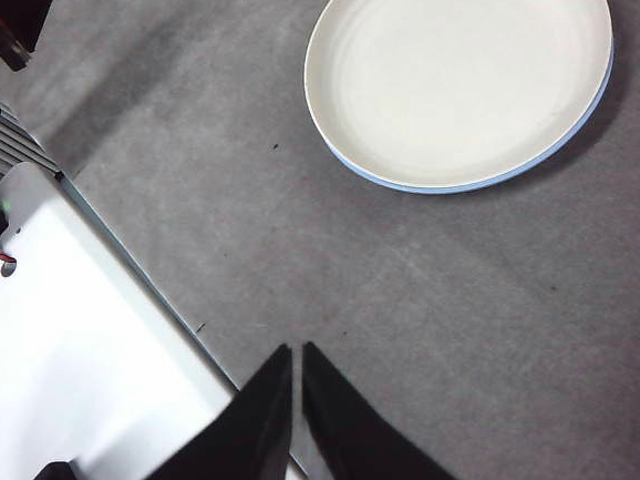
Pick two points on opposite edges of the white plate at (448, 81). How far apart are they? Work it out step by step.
Physical span ≈ 20.0 cm
Edge pixels: (305, 84), (606, 84)
Span in the image = 606 - 305 = 301 px
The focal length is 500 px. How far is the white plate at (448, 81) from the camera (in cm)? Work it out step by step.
Distance = focal length × physical span / span in the image = 500 × 20.0 / 301 = 33.2 cm
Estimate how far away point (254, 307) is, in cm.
36.8
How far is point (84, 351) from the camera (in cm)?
40.9
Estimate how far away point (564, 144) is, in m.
0.323
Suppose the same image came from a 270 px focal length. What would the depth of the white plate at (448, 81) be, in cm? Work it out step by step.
Distance = focal length × physical span / span in the image = 270 × 20.0 / 301 = 17.9 cm
